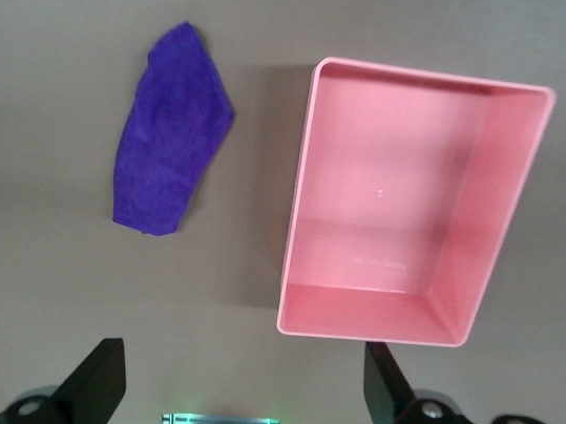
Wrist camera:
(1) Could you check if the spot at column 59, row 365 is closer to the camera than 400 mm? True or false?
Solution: False.
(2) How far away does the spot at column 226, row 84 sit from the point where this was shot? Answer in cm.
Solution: Approximately 47.6 cm.
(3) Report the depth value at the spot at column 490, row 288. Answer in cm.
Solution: About 60.7 cm.
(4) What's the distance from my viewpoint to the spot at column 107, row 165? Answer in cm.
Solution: Its depth is about 50.7 cm.
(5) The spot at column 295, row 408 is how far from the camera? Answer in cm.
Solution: 68.6 cm from the camera.
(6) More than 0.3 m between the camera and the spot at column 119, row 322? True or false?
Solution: True.
